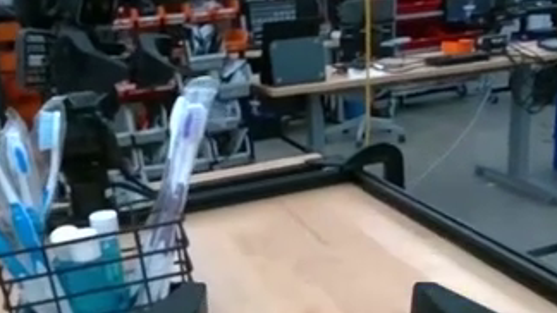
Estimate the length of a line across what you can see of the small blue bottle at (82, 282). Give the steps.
True size ≈ 3.4 cm
Edges: (64, 288), (106, 275)
Size in pixels = √((106 - 64)² + (288 - 275)²) = 44 px
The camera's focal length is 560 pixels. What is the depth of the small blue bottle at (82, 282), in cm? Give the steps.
Depth = focal length · true size / size in pixels = 560 · 3.4 / 44 = 43.3 cm
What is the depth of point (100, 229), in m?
0.457
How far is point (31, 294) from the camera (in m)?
0.436
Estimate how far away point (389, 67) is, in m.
2.507
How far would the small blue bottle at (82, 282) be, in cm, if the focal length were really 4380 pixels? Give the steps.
Depth = focal length · true size / size in pixels = 4380 · 3.4 / 44 = 338.5 cm
